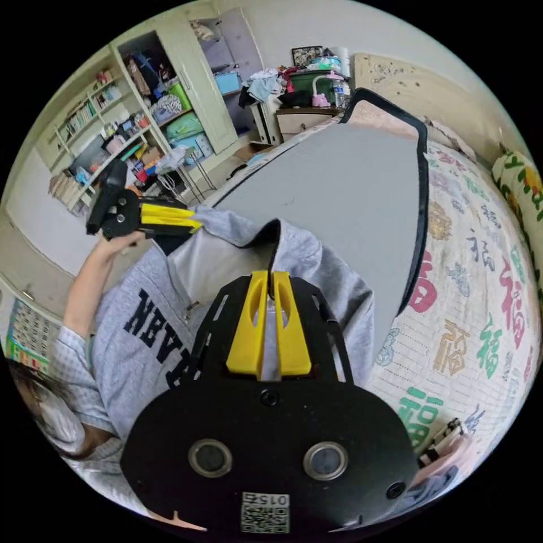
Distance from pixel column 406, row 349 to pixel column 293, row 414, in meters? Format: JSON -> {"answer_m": 0.234}
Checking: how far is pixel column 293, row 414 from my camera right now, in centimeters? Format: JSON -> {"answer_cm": 3.9}
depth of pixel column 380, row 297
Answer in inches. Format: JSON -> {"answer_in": 7.9}
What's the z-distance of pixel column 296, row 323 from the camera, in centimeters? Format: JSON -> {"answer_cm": 7.8}
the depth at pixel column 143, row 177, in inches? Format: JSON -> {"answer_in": 53.1}
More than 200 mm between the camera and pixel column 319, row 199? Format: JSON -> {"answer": true}
